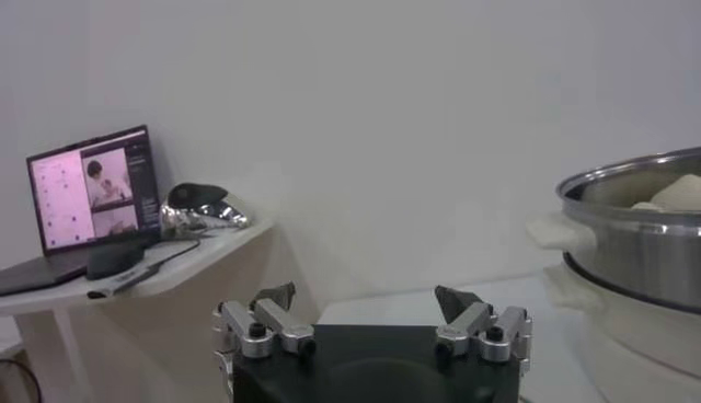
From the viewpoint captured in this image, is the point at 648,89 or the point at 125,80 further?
the point at 125,80

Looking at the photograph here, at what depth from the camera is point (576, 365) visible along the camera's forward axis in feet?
1.389

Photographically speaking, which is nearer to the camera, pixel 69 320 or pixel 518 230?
pixel 518 230

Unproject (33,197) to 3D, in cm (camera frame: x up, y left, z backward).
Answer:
(1.3, 78.5, -87.7)

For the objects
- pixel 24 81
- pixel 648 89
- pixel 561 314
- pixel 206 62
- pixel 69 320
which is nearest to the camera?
pixel 561 314

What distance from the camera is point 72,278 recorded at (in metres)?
0.589

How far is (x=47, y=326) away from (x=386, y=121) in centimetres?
107.2

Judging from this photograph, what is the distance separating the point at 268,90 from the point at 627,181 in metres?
0.623

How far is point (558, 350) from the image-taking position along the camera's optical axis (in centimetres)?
45.8

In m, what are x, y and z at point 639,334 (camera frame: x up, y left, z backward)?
(-0.108, -0.235, -0.292)

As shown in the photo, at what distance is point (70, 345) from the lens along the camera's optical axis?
3.185 ft

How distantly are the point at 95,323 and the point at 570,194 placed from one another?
1118 millimetres

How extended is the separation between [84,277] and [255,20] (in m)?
0.565

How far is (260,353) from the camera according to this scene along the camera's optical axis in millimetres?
155

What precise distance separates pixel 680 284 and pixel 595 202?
187mm

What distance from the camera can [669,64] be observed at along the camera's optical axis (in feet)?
1.902

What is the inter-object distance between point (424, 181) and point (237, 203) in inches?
14.83

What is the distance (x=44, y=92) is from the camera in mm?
869

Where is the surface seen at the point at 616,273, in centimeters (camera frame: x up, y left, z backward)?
(-5.8, -21.7, -29.4)

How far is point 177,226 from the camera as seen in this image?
0.732 metres

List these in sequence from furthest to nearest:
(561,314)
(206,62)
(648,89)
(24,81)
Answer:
(24,81), (206,62), (648,89), (561,314)

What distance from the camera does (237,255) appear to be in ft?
2.655

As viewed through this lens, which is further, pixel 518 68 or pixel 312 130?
pixel 312 130
